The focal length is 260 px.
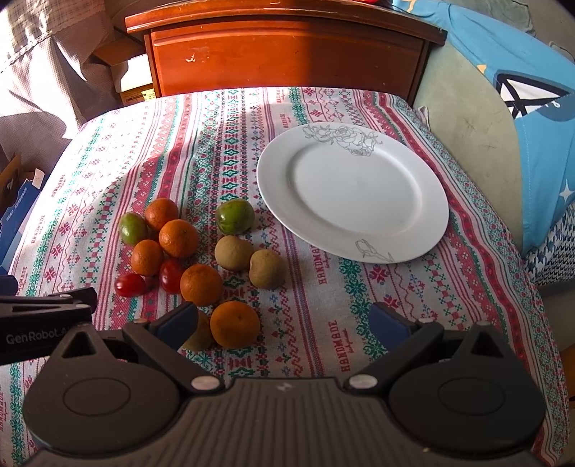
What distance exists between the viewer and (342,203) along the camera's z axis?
0.248 m

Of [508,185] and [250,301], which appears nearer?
[250,301]

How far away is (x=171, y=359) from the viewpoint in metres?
0.065

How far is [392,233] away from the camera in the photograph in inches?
9.01

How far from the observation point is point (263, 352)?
0.559 ft

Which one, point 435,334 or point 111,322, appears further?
point 111,322

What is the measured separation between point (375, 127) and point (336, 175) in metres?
0.139

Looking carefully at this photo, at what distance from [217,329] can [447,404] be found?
142mm

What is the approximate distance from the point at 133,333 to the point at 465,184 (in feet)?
1.156

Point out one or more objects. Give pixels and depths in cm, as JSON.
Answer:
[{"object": "fruits", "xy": [201, 283], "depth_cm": 17.5}, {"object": "plate", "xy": [352, 190], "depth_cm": 26.0}, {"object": "cabinet", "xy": [283, 47], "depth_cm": 32.0}]

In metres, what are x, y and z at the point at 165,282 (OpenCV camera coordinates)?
(-0.088, 0.030, 0.185)

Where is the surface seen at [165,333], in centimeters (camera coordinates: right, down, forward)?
(-4.8, 3.7, 9.6)

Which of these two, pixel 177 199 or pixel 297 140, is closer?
pixel 177 199

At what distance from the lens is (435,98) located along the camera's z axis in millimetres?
342

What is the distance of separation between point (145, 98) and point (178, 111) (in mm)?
245

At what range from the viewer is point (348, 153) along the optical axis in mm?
295

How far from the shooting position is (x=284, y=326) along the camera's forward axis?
183mm

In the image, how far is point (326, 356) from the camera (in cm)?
16.9
